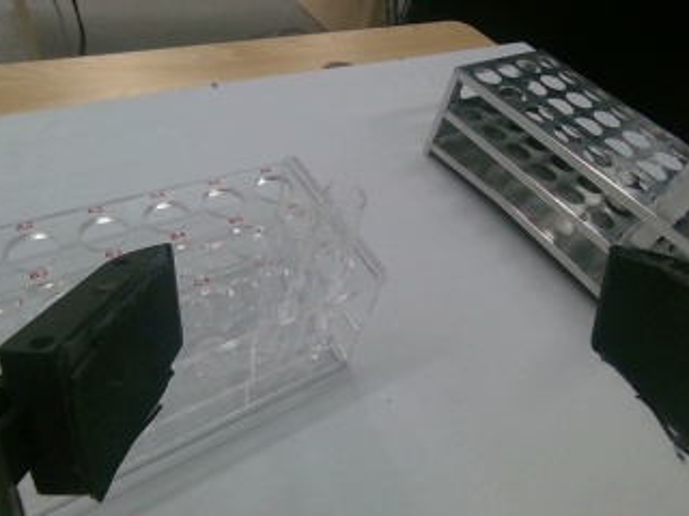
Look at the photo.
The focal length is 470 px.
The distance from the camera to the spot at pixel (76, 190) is 27.6 centimeters.
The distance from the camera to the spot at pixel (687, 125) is 88.7 centimeters.
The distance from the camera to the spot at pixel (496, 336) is 27.0 centimeters.
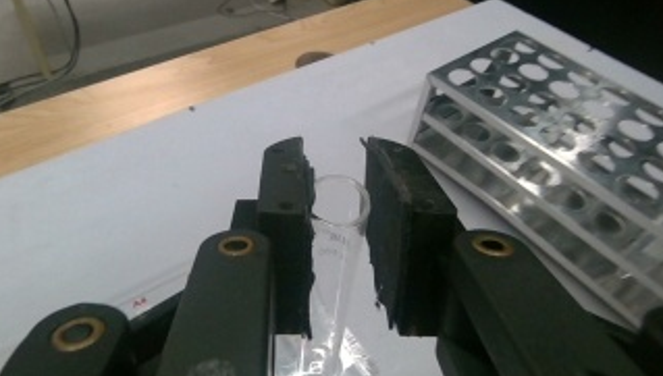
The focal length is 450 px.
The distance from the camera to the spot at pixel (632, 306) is 27.3 centimeters.
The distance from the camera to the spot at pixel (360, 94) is 40.1 centimeters.
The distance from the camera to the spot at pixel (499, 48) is 33.3 centimeters.
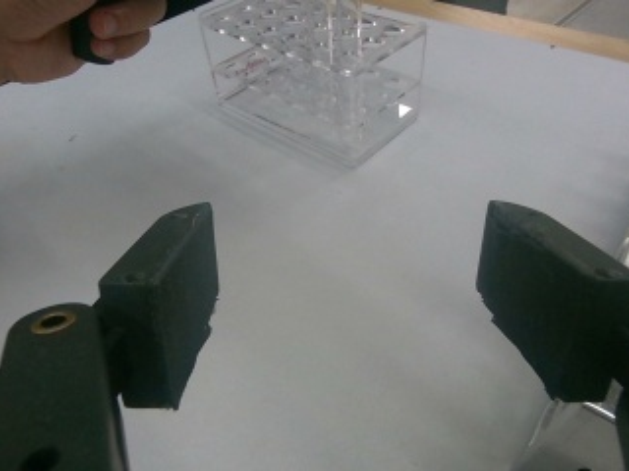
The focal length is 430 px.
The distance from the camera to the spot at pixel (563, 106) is 33.5 centimeters.
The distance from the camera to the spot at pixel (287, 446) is 17.9 centimeters.
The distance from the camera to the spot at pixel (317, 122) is 30.2 centimeters.
